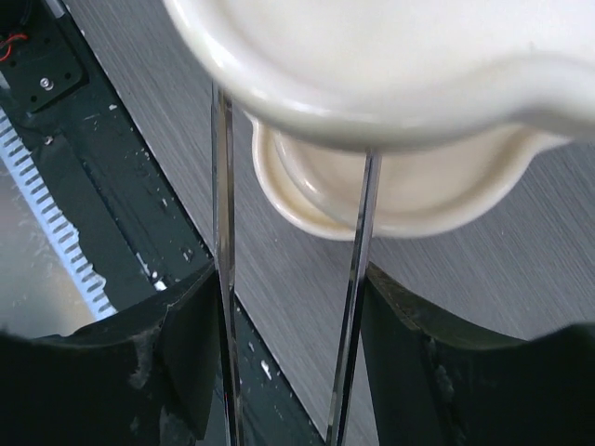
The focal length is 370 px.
Prompt: Would pixel [73, 328] be more than 60 cm from the camera in this shot? Write 1 for yes and 0 for no.
Response: 0

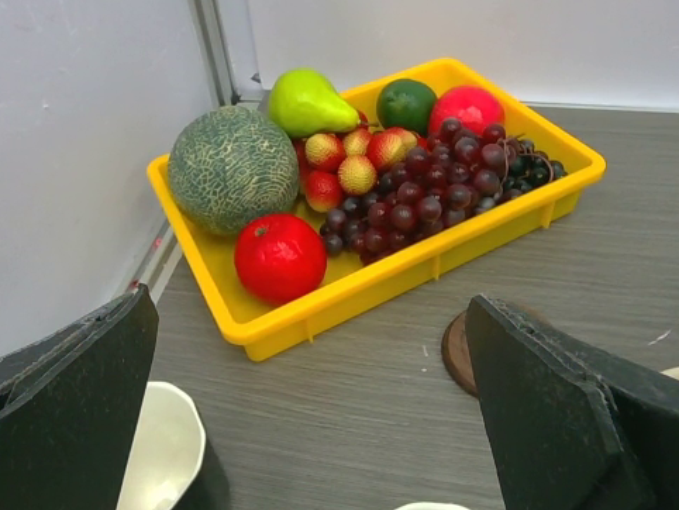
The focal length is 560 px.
Prompt: Would pixel [588, 151] be more than 21 cm from the camera in this shot? Write 1 for yes and 0 for no.
Response: 1

